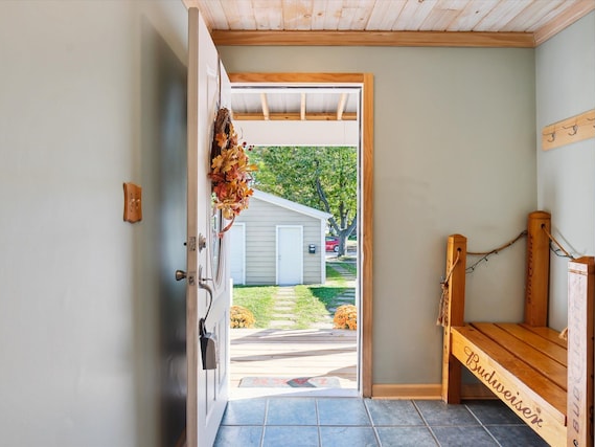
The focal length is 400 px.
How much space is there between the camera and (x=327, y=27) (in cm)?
245

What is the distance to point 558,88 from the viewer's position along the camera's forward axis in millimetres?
2347

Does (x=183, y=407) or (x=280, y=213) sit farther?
(x=280, y=213)

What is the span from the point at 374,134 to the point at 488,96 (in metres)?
0.77

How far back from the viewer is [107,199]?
120 centimetres

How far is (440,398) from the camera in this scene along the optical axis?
8.34 feet

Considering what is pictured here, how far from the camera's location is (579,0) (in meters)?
2.10

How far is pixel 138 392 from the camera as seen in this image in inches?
57.5

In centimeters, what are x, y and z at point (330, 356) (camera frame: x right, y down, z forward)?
(32, 125, 376)

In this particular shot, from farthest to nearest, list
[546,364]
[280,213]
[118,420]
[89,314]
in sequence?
[280,213]
[546,364]
[118,420]
[89,314]

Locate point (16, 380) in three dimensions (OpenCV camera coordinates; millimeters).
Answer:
(-560, 312, 794)

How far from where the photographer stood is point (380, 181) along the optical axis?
100 inches

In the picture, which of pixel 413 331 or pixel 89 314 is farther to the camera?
pixel 413 331

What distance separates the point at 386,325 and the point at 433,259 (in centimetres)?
52

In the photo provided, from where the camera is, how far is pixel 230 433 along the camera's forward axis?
7.03 feet

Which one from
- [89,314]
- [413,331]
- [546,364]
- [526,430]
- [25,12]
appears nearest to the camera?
[25,12]

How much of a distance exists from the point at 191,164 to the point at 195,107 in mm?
224

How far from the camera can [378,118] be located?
2.54m

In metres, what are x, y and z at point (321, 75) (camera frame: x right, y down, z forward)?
(0.15, -0.93, 2.51)

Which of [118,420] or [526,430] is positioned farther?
[526,430]

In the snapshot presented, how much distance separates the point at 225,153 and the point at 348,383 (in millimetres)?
2107

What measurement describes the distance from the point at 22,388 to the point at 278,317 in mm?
5397

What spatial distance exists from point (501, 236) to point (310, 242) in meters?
5.32
